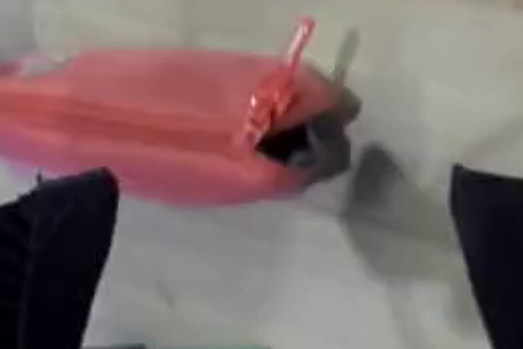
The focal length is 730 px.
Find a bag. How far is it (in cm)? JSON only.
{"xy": [211, 125], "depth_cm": 36.1}
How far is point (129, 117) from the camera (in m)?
0.373
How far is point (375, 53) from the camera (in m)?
0.419
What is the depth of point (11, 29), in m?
0.492
